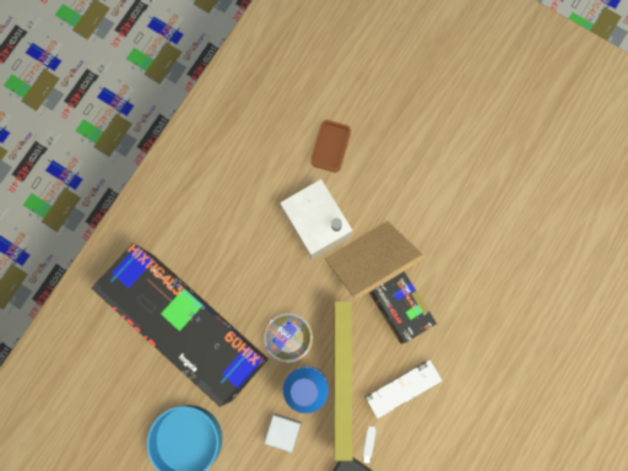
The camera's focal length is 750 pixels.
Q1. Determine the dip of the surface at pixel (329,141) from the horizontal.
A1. 0 degrees

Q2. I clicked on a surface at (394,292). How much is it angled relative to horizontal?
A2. 0 degrees

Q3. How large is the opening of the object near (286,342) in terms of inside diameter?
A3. 59 millimetres

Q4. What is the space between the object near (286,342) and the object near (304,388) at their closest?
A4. 10 millimetres

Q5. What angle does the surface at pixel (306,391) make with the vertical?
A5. 90 degrees

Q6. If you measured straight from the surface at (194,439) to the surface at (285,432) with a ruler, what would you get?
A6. 126 millimetres

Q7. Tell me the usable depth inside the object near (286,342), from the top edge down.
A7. 18 millimetres

